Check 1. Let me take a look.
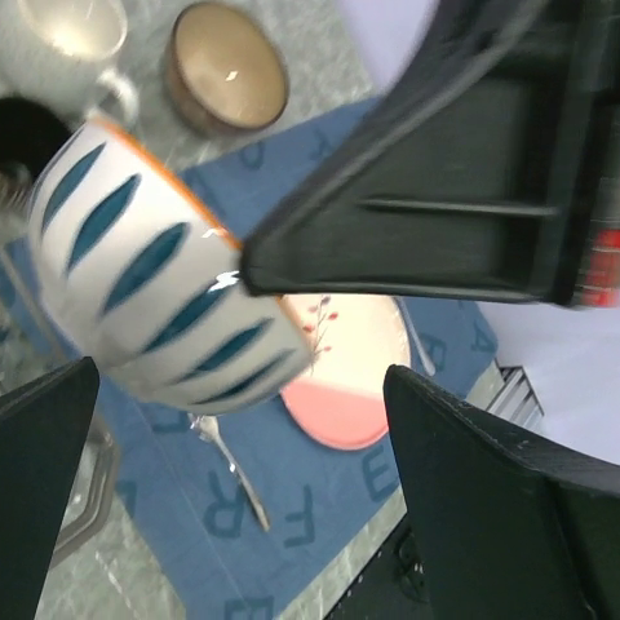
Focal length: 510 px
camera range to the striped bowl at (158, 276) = 12.8 centimetres
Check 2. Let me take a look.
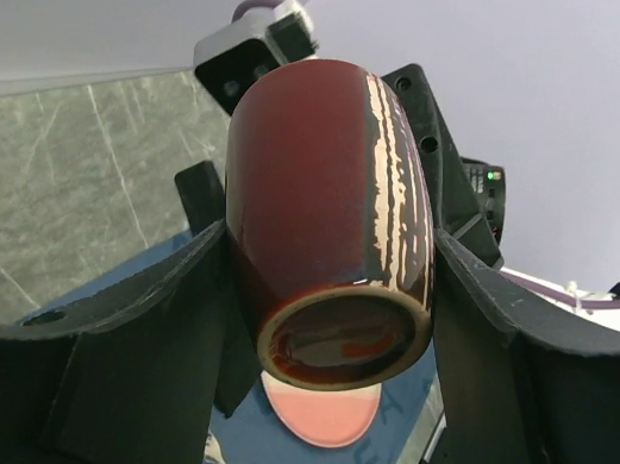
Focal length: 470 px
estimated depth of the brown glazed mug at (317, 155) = 12.0 centimetres
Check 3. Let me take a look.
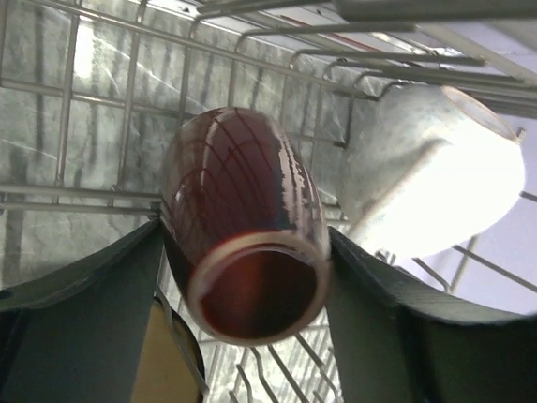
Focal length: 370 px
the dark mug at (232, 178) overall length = 9.5 centimetres
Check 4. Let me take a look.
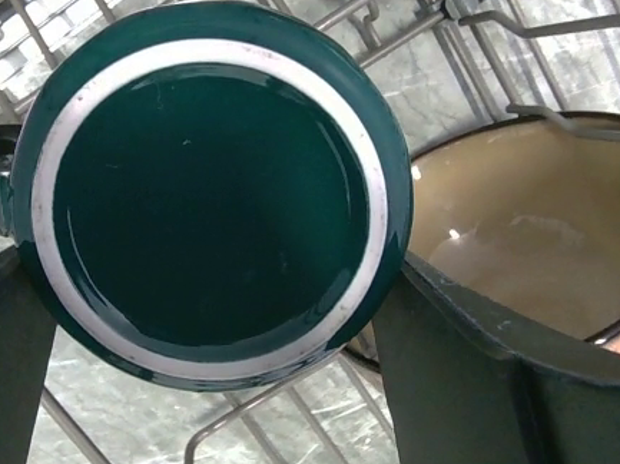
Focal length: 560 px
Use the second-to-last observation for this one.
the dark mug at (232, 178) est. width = 5.6 centimetres
